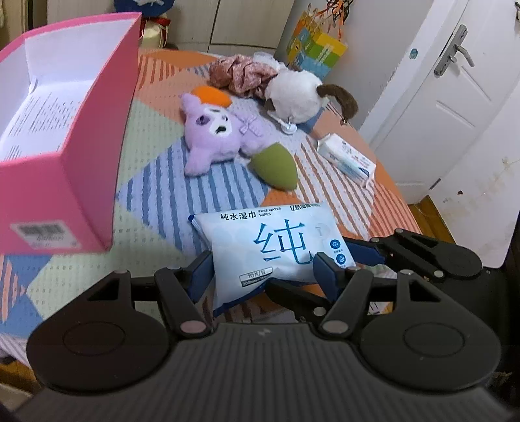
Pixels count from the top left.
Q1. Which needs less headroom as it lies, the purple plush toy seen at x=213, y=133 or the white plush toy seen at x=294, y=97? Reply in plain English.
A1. Of the purple plush toy seen at x=213, y=133 and the white plush toy seen at x=294, y=97, the purple plush toy is less tall.

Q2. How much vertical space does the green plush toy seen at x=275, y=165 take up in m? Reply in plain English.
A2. The green plush toy seen at x=275, y=165 stands 0.029 m high.

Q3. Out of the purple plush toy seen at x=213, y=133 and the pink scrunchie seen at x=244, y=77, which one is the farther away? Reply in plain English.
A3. Of the purple plush toy seen at x=213, y=133 and the pink scrunchie seen at x=244, y=77, the one with the larger depth is the pink scrunchie.

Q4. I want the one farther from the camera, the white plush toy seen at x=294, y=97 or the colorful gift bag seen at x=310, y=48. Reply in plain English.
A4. Between the white plush toy seen at x=294, y=97 and the colorful gift bag seen at x=310, y=48, the object deeper in the scene is the colorful gift bag.

